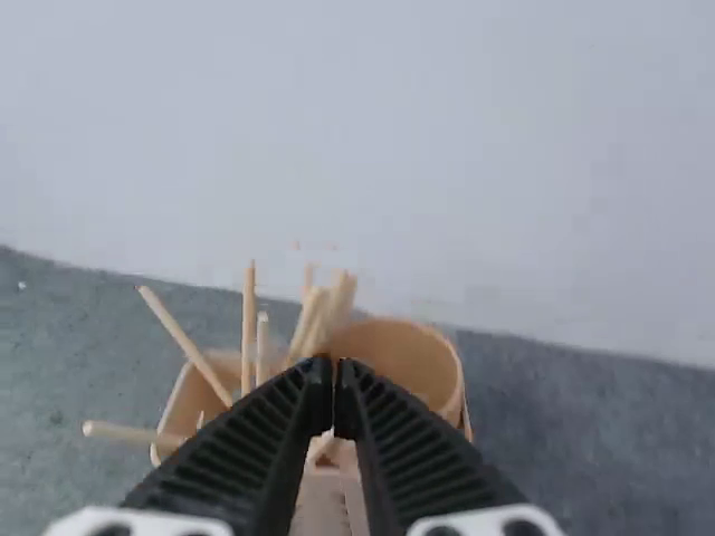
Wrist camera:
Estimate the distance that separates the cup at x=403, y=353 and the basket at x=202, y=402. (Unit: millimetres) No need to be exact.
115 mm.

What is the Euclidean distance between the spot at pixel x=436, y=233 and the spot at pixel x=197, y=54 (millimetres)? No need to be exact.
248 mm.

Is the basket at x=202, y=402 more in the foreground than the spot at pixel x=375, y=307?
Yes.

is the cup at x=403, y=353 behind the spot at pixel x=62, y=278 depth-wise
No.

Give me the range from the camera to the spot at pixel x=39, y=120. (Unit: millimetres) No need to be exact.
498 mm.

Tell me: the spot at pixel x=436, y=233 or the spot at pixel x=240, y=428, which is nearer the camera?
The spot at pixel x=240, y=428.

